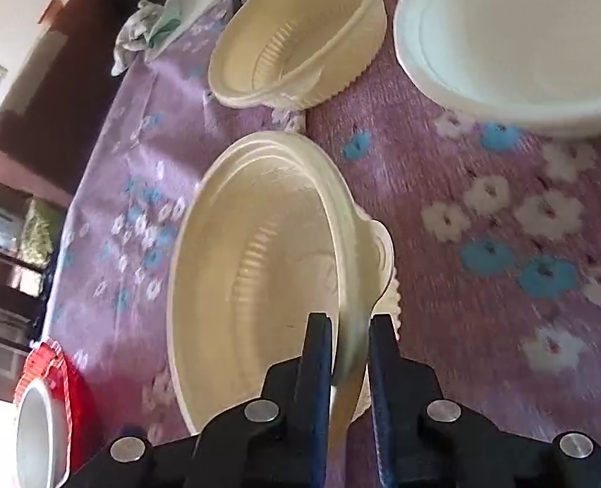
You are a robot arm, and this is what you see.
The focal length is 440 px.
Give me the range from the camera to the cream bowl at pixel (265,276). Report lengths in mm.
191 mm
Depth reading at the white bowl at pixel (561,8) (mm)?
163 mm
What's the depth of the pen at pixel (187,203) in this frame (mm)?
There isn't a pen in this view.
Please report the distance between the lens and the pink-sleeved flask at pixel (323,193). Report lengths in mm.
I'd need a view that shows the pink-sleeved flask, and this one doesn't.
